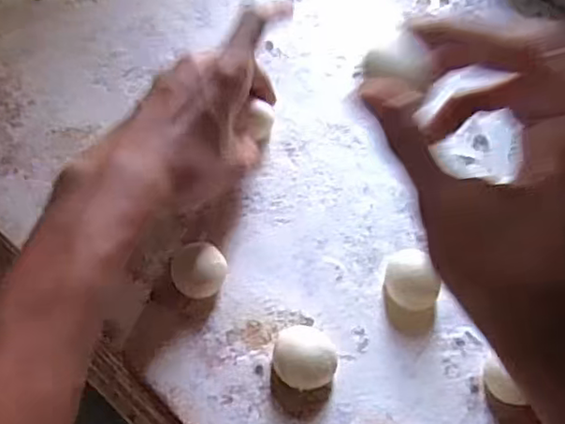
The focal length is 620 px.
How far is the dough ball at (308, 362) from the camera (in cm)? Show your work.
Endpoints: (304, 324), (304, 392)
Physical size ≈ 3.8 cm
Size in pixels = 392 − 324 = 68 px
Depth = focal length × physical size / size in pixels = 620 × 3.8 / 68 = 34.6 cm
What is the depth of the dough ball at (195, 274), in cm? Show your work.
Endpoints: (169, 271), (227, 271)
Physical size ≈ 3.5 cm
Size in pixels = 227 − 169 = 58 px
Depth = focal length × physical size / size in pixels = 620 × 3.5 / 58 = 37.4 cm
